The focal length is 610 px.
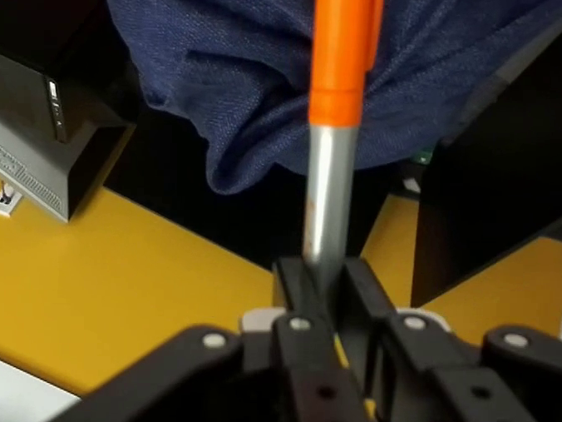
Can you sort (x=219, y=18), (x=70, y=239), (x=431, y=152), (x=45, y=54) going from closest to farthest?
(x=219, y=18), (x=45, y=54), (x=431, y=152), (x=70, y=239)

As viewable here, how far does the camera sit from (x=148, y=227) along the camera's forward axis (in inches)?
66.29

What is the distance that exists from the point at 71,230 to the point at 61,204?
115 millimetres

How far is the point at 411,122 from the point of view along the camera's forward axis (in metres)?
0.613

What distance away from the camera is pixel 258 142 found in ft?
1.970

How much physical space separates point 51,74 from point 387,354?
3.674ft

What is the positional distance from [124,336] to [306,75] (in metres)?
1.138

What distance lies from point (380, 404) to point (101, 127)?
5.321 feet

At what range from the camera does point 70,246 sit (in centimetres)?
166.2

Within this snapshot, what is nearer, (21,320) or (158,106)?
(158,106)

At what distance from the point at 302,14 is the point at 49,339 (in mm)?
1300

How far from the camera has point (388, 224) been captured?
145.0 cm

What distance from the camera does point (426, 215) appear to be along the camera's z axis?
128.2cm

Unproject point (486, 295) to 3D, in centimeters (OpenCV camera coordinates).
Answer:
(48.0, 20.0, 150.6)

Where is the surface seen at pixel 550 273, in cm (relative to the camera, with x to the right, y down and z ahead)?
(63.2, 15.0, 153.1)

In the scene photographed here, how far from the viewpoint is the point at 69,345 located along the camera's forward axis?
151.6cm

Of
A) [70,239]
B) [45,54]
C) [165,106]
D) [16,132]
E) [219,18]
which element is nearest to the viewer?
[219,18]

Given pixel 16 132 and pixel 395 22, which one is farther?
pixel 16 132

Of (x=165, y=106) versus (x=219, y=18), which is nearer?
(x=219, y=18)

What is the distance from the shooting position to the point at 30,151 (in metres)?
1.542

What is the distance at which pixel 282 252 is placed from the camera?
51.68 inches

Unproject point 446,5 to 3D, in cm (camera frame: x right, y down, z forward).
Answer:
(12.6, -15.9, 49.9)

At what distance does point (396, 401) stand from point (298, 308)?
0.095 feet
